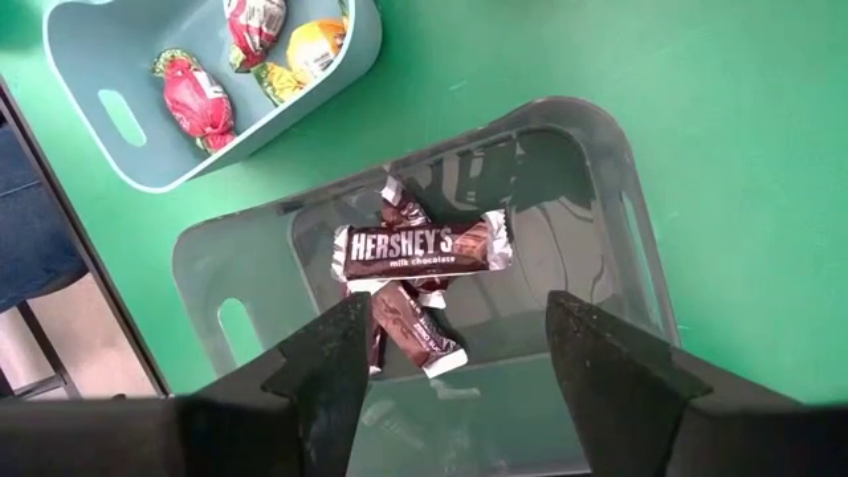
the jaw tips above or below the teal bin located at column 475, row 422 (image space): Above.
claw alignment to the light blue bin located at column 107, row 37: Left by 7.0in, up by 3.0in.
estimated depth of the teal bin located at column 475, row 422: 10.3in.
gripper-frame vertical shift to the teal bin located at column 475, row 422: Down by 5.5in.
